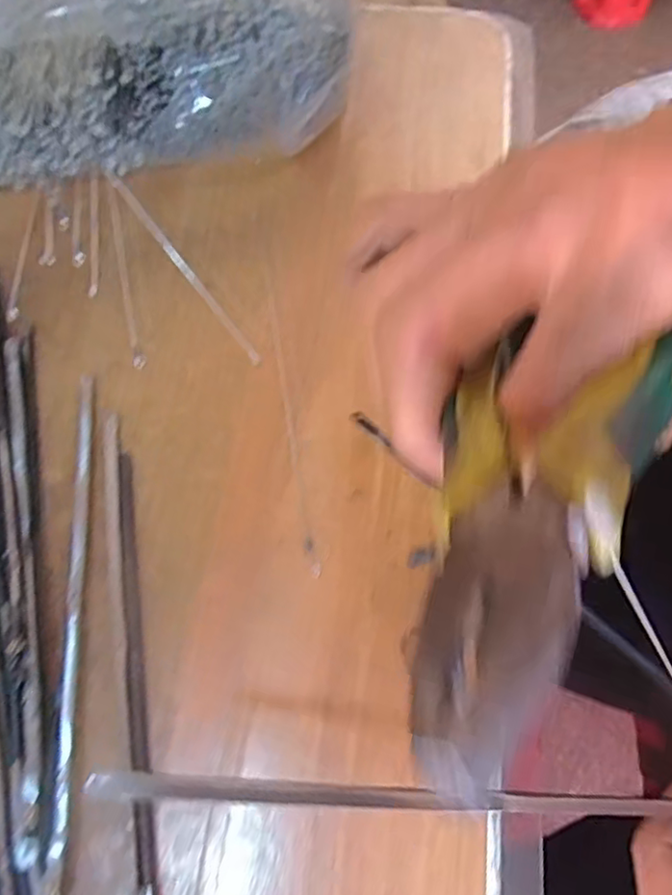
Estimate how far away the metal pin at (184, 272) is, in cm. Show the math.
Endpoints: (108, 173), (260, 361)
Actual size ≈ 10.1 cm
Apparent size = √((260 - 108)² + (361 - 173)²) = 242 px
Focal length ≈ 610 px
Distance from the camera = focal length × actual size / apparent size = 610 × 10.1 / 242 = 25.5 cm
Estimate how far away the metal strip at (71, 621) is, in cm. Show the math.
Endpoints: (90, 378), (56, 866)
Actual size ≈ 17.7 cm
Apparent size = √((90 - 56)² + (866 - 378)²) = 489 px
Distance from the camera = focal length × actual size / apparent size = 610 × 17.7 / 489 = 22.1 cm
